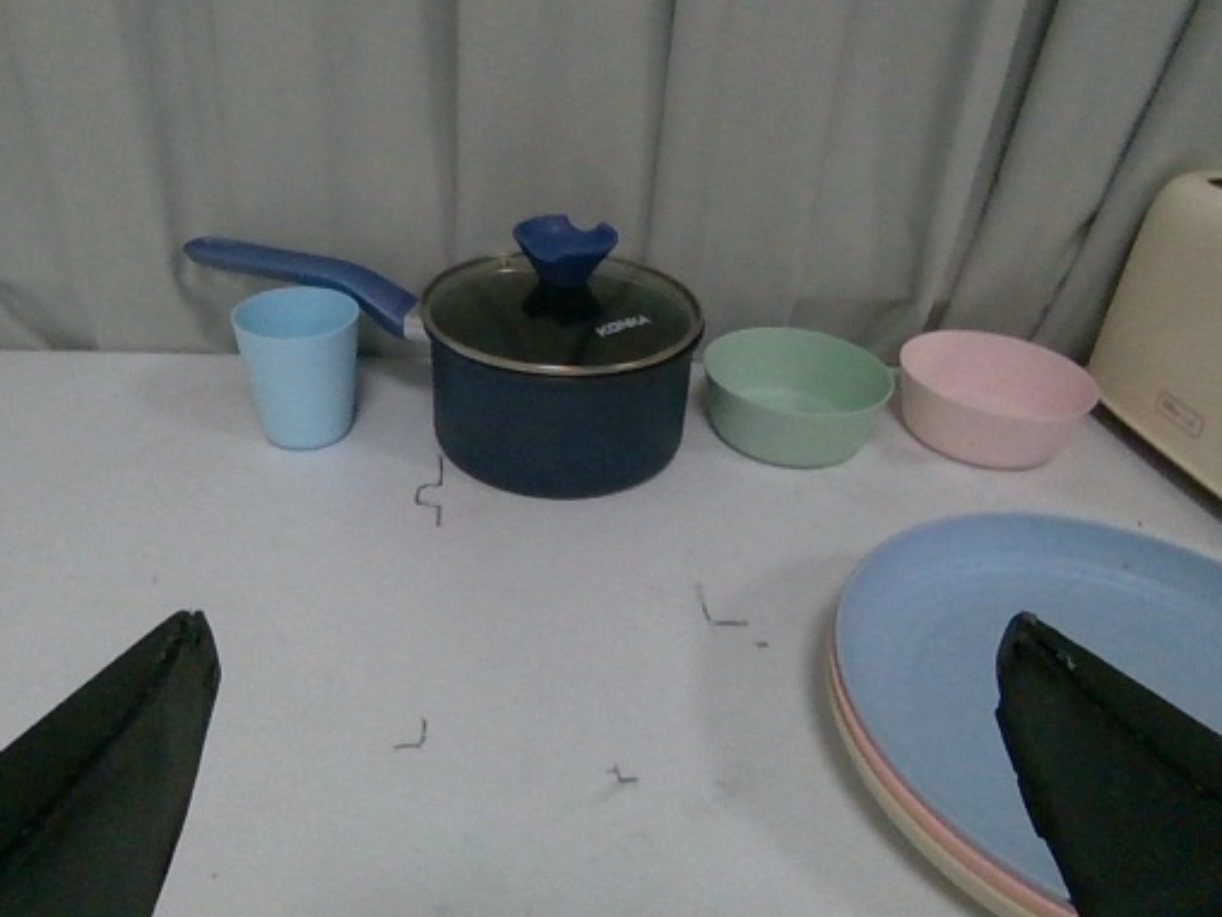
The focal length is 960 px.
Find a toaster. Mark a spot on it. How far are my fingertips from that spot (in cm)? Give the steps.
Where the fingertips would meet: pixel (583, 621), depth ≈ 10.2 cm
Toaster: pixel (1182, 350), depth ≈ 59.7 cm
Forward = object depth − fingertip depth = 59.7 − 10.2 = 49.5 cm
Right of the fingertips ≈ 42.0 cm
Down from the fingertips ≈ -6.4 cm
Total distance = √(forward² + right² + down²) = √(49.5² + 42.0² + (-6.4)²) = 65.2 cm
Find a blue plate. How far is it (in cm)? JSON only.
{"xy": [1177, 619], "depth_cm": 46.5}
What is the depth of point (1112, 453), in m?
0.632
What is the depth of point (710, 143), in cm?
61.4
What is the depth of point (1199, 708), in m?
0.423
